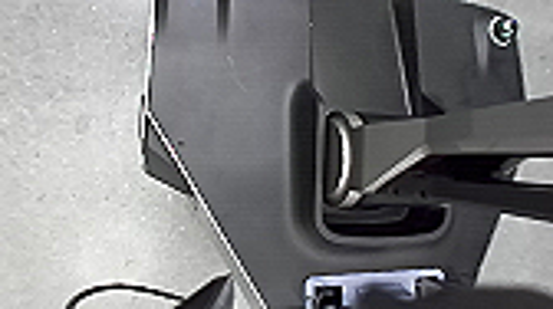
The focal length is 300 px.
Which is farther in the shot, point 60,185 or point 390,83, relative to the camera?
point 60,185

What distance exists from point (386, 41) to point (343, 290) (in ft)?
1.388

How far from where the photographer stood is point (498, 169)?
0.254 m

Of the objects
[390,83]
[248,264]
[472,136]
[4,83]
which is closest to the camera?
[472,136]

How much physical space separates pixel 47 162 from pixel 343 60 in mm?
645

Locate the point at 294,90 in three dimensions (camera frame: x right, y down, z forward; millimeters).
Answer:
(26, -94, 434)

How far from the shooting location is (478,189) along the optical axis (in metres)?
0.228

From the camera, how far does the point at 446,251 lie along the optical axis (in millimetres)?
462

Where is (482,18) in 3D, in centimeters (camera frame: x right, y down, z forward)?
(37.3, -24.8, 54.0)

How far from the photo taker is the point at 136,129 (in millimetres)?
678

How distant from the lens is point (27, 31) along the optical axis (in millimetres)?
633

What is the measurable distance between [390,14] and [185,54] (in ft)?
1.249

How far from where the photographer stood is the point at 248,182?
0.401m

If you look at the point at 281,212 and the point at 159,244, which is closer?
the point at 281,212

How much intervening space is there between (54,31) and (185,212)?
48.5cm

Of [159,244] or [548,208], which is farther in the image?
[159,244]

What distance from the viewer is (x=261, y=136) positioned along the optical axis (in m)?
0.414

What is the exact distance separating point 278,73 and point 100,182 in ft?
1.605

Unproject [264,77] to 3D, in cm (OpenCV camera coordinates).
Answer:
(-1.6, -11.1, 42.9)

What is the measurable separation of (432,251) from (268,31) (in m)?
0.416

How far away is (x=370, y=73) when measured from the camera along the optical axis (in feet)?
1.674

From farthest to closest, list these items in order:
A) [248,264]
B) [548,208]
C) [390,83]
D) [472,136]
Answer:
[390,83], [248,264], [472,136], [548,208]

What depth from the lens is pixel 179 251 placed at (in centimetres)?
69.8
